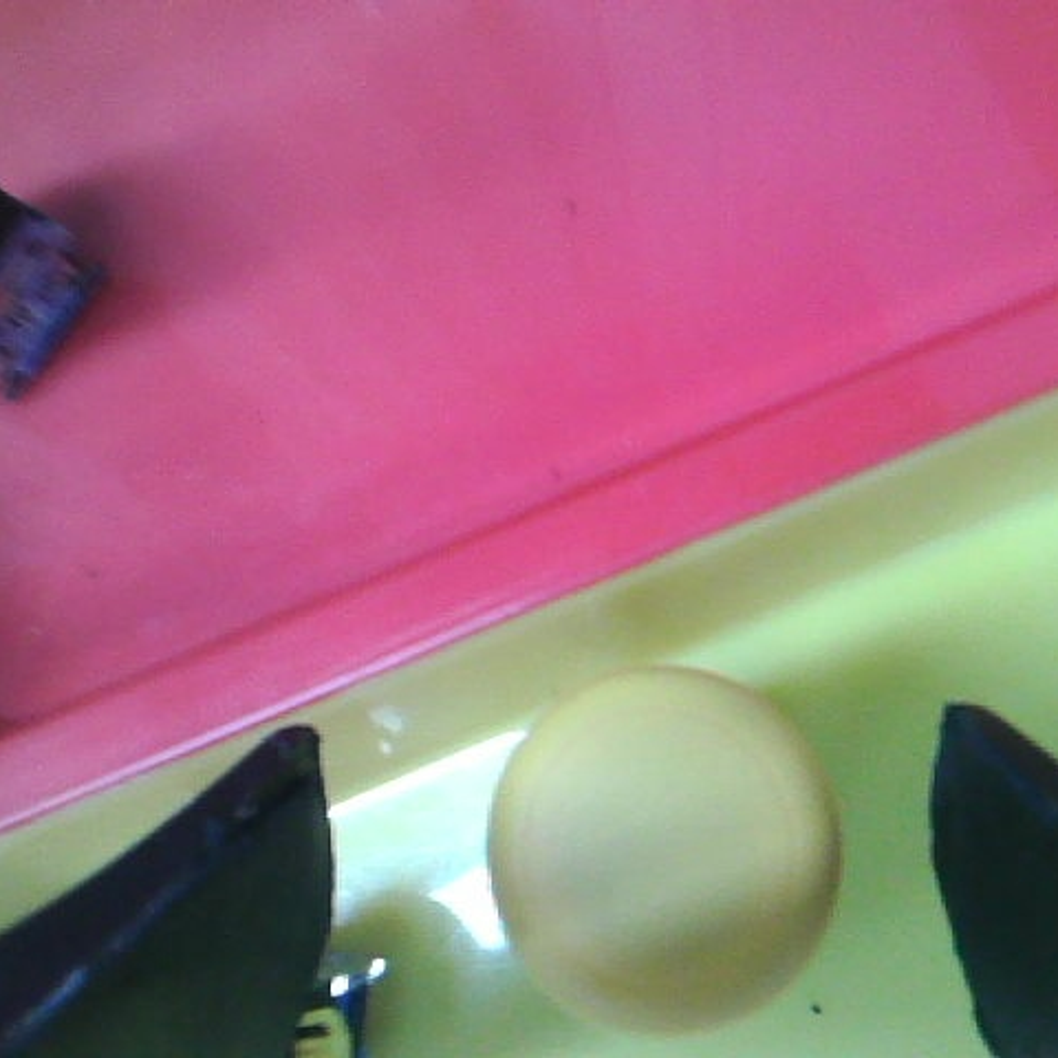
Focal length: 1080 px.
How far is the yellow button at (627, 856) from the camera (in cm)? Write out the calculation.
True size ~ 3.9 cm
Opposite edges: (492, 879), (838, 821)
Apparent size = sqrt((838 - 492)**2 + (879 - 821)**2) = 351 px
Depth = focal length * true size / apparent size = 1080 * 3.9 / 351 = 12.0 cm
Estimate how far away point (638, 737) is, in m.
0.119
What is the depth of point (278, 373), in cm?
21.7
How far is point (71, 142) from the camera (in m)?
0.236
